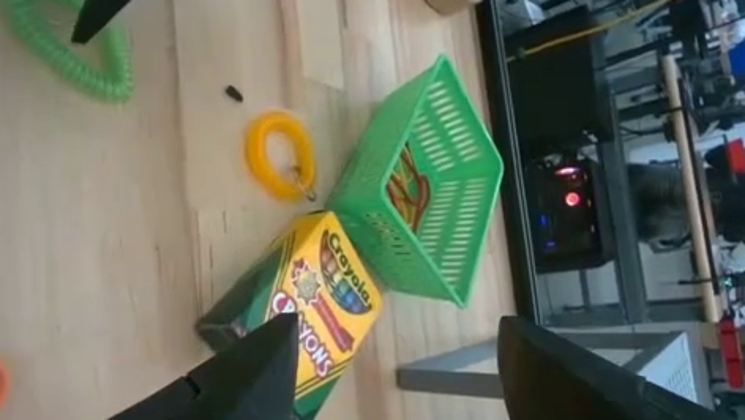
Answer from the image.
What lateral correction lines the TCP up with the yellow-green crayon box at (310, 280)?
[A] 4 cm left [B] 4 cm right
A
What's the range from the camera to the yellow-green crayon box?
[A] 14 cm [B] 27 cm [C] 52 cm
B
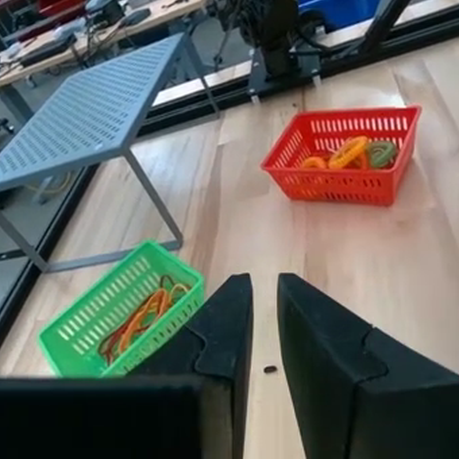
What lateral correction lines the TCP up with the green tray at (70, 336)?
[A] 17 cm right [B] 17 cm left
B
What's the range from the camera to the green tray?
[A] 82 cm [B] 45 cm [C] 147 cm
B
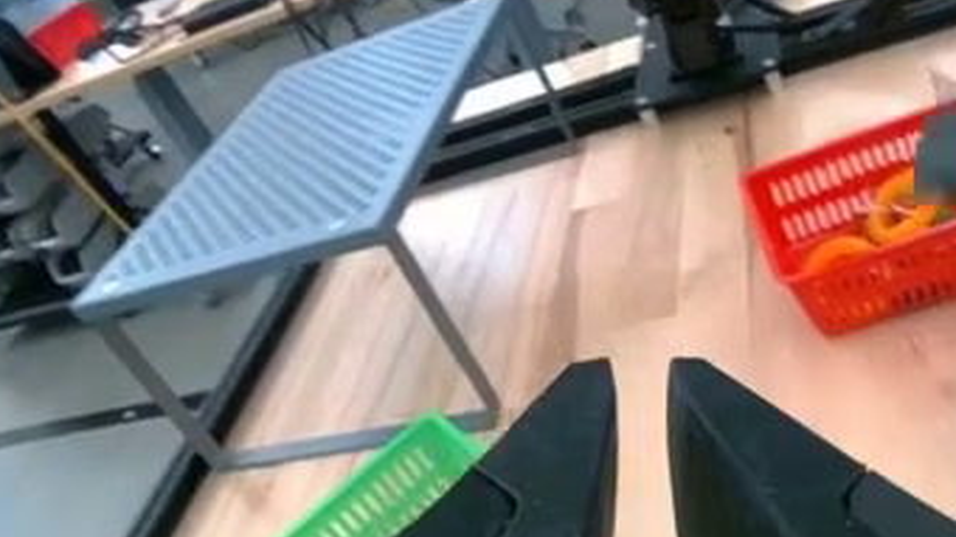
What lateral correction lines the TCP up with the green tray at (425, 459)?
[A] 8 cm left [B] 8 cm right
A
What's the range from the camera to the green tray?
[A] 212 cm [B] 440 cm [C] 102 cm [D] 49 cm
D
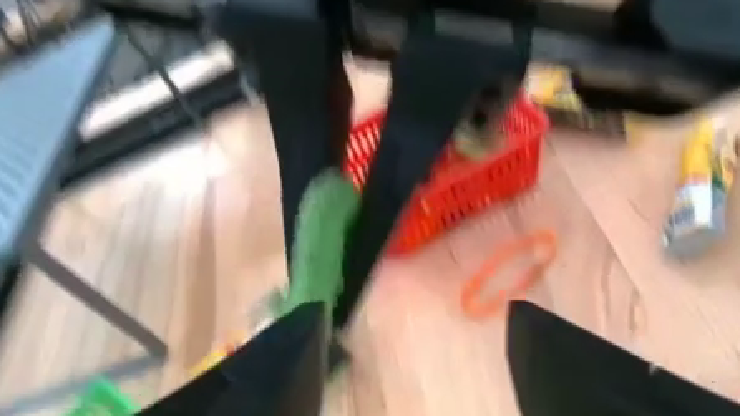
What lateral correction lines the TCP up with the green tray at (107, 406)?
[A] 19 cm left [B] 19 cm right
A
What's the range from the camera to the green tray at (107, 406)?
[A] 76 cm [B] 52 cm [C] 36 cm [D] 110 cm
C
